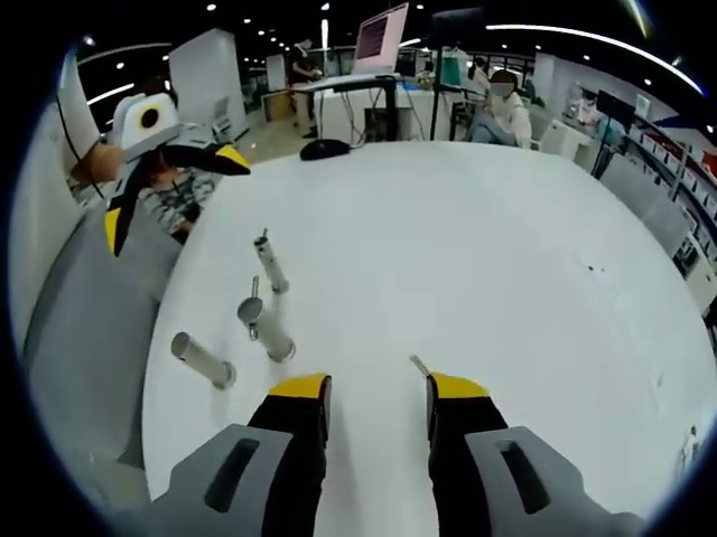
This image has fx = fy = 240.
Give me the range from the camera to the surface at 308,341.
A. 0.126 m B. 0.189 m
B.
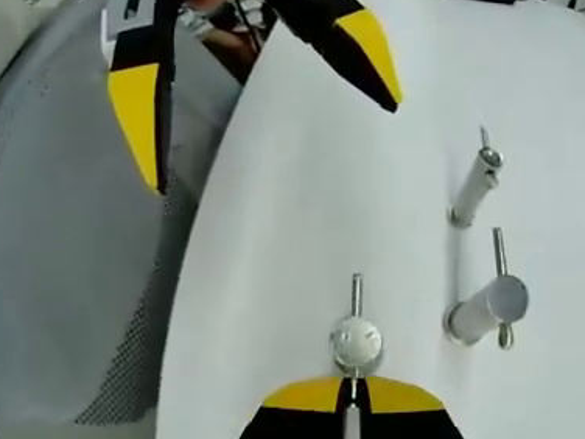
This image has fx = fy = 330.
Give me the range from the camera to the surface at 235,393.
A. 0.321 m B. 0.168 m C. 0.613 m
B.
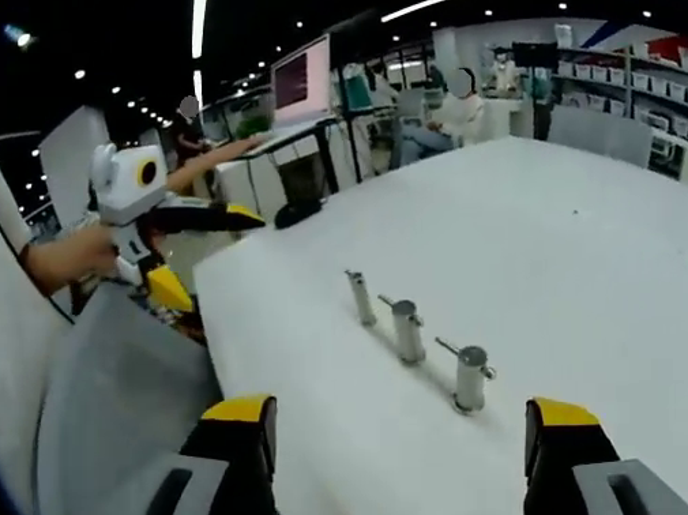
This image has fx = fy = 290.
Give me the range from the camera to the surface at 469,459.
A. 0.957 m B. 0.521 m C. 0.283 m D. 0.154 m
D.
